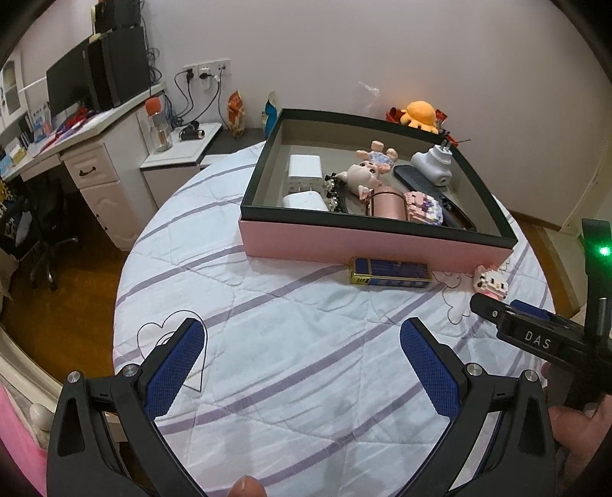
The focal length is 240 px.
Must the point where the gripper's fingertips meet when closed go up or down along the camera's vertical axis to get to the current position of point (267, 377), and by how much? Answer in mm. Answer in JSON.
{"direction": "down", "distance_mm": 55}

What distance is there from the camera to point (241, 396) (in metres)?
0.139

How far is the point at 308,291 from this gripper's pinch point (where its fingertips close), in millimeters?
66

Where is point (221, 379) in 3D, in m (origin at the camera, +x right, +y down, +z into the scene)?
(-0.057, 0.092, 0.145)

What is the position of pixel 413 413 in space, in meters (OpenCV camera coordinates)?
(0.085, 0.122, 0.132)

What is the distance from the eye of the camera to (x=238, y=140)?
38.97 inches

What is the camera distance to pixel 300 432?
0.125m

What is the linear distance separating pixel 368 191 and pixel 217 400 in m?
0.240

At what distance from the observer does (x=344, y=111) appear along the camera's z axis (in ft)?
3.290

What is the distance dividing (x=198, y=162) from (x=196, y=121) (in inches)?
13.93

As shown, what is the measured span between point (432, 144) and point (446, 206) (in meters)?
0.143

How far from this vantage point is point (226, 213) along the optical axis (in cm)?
24.8

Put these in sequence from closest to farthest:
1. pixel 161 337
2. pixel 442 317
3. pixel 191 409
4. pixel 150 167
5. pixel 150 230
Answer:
pixel 191 409 → pixel 161 337 → pixel 442 317 → pixel 150 230 → pixel 150 167

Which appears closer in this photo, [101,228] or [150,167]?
[150,167]

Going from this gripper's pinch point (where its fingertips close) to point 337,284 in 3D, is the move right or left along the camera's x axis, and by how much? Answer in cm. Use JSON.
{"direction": "right", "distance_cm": 3.2}

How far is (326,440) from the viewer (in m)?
0.122

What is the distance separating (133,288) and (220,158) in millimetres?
853

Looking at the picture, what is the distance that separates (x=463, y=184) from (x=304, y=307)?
0.289m

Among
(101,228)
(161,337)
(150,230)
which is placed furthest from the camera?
(101,228)

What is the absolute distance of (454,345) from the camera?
0.543ft

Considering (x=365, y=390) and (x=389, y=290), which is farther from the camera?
(x=389, y=290)

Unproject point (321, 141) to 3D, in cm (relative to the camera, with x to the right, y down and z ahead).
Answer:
(3.3, -17.5, 34.5)

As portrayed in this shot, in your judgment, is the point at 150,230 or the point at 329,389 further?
the point at 150,230

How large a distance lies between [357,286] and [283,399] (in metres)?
0.113

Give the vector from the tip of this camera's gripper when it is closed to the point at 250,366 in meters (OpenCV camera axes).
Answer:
(-0.036, 0.048, 0.023)

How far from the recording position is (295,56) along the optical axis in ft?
2.595

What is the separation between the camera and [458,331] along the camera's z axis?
0.174m
